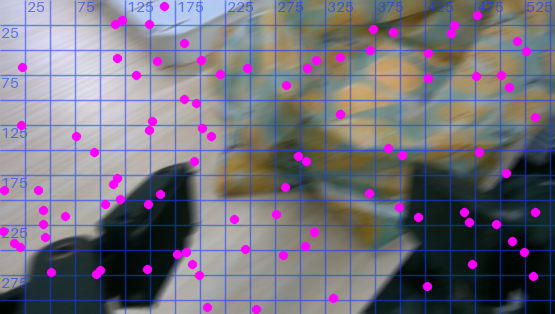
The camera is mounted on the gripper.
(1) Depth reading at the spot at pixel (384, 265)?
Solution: 6.9 inches
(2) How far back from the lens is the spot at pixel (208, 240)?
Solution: 7.2 inches
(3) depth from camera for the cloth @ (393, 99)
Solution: 9.8 inches
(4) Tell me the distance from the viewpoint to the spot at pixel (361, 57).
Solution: 11.0 inches
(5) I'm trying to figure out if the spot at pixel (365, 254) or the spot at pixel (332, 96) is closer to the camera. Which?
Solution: the spot at pixel (365, 254)
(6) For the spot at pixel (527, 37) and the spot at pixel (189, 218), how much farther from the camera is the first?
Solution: 4.3 inches
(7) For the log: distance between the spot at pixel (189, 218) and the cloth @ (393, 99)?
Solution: 8.5 inches
